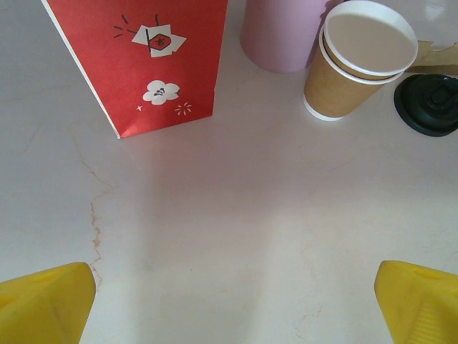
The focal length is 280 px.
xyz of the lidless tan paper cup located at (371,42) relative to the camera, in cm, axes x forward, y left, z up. (25.7, -13.0, 11.8)
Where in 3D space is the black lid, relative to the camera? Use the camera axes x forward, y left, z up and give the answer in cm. (34.4, -24.2, 9.2)
